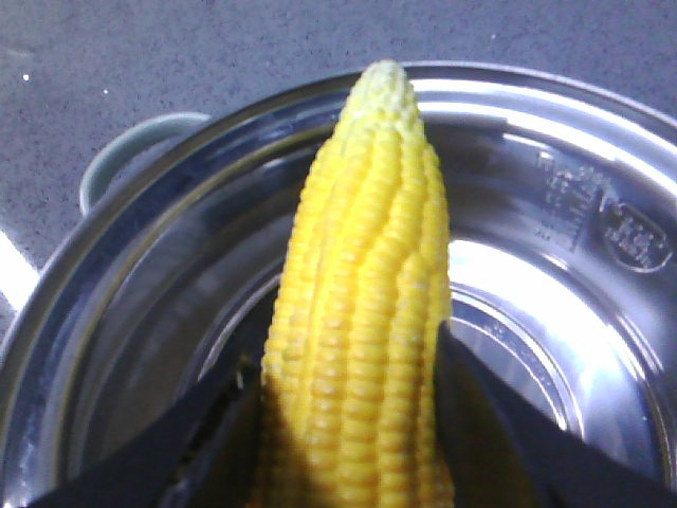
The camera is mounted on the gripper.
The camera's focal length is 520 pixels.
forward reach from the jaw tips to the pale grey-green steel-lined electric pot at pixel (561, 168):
8.9 cm
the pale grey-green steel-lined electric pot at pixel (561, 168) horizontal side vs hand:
right
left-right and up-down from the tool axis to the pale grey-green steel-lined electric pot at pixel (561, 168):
7.8 cm right; 2.9 cm up
